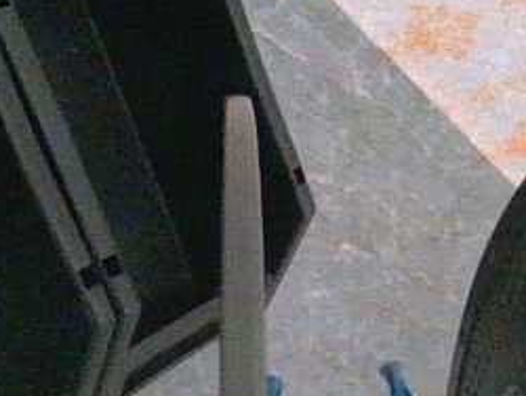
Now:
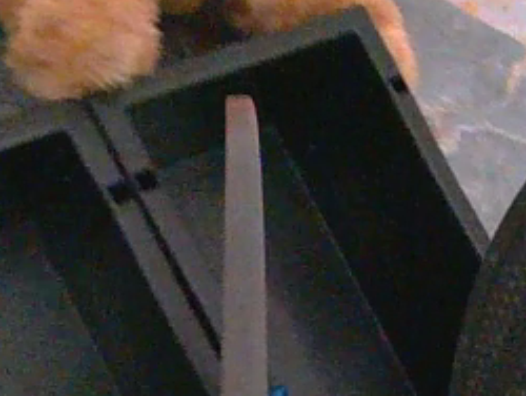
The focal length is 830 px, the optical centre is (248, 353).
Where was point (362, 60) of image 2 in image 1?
out of view
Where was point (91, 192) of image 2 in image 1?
out of view
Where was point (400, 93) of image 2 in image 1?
out of view
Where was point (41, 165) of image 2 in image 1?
out of view
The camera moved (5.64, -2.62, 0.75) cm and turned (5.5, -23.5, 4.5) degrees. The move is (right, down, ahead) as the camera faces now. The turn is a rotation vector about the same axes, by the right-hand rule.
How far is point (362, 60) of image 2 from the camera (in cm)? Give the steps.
Match in image 1: out of view, so can't triangulate
Estimated depth ≈ 31.1 cm
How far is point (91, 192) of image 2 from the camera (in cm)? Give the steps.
Match in image 1: out of view, so can't triangulate
Estimated depth ≈ 26.2 cm
